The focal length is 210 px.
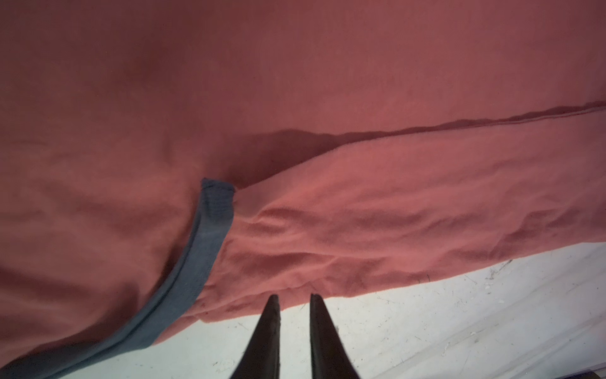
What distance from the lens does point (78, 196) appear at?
0.120 metres

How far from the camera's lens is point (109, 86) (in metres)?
0.107

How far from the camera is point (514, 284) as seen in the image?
0.220m

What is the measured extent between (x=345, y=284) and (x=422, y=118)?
0.426 ft

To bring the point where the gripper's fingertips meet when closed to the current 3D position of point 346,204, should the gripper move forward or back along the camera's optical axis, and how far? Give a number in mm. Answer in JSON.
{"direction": "forward", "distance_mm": 52}

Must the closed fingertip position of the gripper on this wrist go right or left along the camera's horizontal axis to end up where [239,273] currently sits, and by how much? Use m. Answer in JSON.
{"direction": "left", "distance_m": 0.045}

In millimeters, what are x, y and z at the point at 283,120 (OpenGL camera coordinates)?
(-9, 37, -125)

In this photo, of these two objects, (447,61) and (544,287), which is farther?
(544,287)

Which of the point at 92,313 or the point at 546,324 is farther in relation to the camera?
the point at 546,324

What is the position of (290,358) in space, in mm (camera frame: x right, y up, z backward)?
(-9, -153, -202)

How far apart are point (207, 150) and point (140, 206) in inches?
2.04

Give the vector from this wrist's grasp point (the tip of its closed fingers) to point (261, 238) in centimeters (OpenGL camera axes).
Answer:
(-2.6, 1.8, -5.0)

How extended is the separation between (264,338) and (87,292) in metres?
0.146

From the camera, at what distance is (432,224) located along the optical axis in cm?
16.7

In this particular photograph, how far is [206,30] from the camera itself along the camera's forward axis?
4.19 inches

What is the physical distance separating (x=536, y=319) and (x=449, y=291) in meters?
0.150

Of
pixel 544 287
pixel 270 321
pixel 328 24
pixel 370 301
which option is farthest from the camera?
pixel 544 287

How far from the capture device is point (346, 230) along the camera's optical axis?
153 millimetres

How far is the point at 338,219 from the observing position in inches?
5.95

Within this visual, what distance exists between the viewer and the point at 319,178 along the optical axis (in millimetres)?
134

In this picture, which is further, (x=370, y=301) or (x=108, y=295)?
(x=370, y=301)

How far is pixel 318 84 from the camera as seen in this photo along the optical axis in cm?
12.2

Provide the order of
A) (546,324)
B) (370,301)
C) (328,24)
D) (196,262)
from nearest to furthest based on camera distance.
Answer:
(328,24), (196,262), (370,301), (546,324)

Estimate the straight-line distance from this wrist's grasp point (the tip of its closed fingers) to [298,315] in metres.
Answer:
0.104

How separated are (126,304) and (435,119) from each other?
0.242 meters

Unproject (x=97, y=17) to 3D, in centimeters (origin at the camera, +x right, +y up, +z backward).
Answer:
(-9.4, 7.4, -9.8)

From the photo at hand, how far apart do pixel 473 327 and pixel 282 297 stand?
22.3 centimetres
